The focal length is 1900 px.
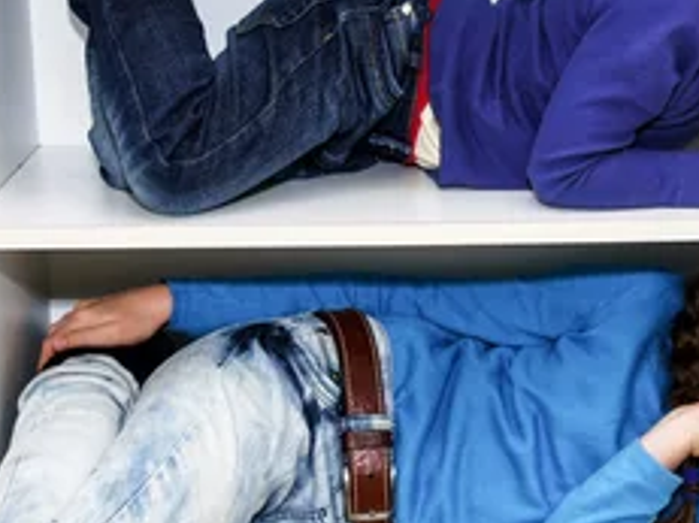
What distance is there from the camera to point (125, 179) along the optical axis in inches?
60.7

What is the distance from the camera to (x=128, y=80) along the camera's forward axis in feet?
5.05

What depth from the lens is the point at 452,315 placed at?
65.9 inches

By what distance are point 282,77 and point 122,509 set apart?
0.37 metres

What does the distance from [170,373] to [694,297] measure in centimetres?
44

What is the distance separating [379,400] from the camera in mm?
1574

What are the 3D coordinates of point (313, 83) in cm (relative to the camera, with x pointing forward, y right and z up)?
(155, -3, 14)

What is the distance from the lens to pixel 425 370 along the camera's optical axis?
1.60 m

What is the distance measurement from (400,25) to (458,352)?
0.94 ft

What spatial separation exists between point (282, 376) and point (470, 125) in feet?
0.85

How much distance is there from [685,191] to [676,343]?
164 millimetres

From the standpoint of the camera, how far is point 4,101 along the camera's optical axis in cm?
163

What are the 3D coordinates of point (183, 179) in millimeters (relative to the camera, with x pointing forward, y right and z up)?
(1500, -129, 64)

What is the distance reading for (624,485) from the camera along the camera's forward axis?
1.48m

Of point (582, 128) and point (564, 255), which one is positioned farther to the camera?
point (564, 255)

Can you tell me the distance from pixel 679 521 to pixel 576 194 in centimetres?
29

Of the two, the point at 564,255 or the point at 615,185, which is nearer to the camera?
the point at 615,185

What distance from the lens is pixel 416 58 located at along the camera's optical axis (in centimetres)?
159

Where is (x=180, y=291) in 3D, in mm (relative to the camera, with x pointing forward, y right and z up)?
(1665, -146, -26)

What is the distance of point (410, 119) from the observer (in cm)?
160
